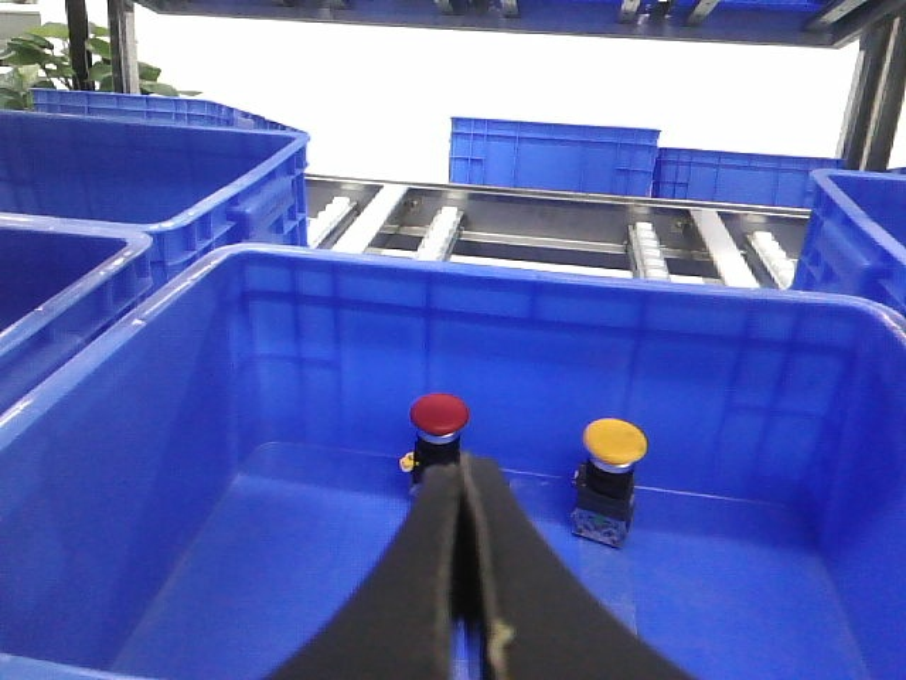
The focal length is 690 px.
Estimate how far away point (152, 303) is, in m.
0.377
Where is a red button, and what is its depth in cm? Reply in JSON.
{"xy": [439, 414], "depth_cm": 43.5}
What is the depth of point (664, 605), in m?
0.402
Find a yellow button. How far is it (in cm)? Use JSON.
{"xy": [615, 439], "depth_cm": 41.7}
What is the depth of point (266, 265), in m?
0.453
